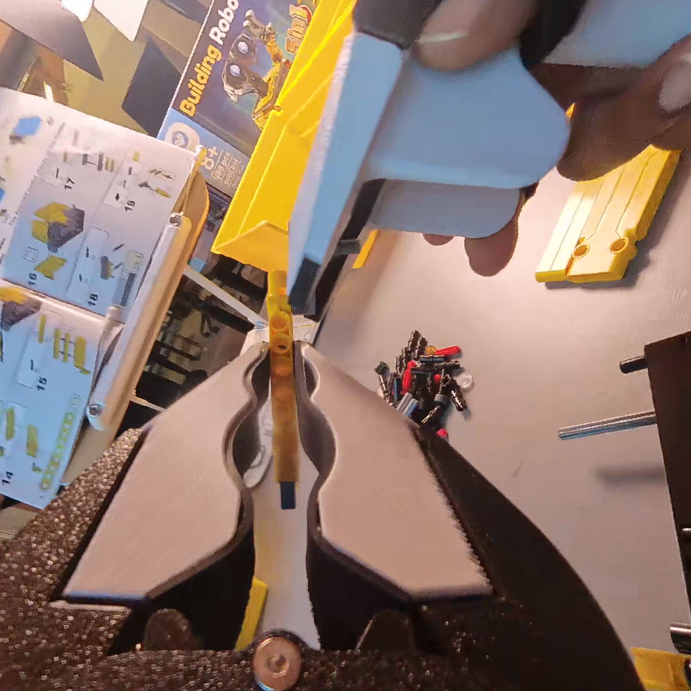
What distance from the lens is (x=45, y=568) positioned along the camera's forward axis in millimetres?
57

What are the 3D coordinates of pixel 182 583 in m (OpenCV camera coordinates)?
(-0.025, 0.036, 0.058)

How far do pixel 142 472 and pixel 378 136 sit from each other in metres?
0.098

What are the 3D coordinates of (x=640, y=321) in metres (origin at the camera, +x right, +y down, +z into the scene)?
(0.113, -0.007, 0.188)

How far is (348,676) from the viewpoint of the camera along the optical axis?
4.7 centimetres

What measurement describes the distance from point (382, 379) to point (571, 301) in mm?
125

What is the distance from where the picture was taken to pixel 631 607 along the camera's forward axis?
142 millimetres

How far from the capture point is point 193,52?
0.583 metres

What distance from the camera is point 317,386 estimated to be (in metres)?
0.112

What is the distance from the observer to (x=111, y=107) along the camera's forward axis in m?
0.734

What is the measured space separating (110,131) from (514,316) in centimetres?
41.3

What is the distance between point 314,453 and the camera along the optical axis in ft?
0.344

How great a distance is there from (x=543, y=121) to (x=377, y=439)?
0.290 ft

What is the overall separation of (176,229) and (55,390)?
182 millimetres

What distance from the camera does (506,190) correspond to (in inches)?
6.22

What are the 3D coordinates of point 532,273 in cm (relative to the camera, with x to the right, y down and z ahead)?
(9.5, -3.5, 24.6)

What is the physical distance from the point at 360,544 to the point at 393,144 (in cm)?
9.8

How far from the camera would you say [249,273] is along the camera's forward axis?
345.0 cm
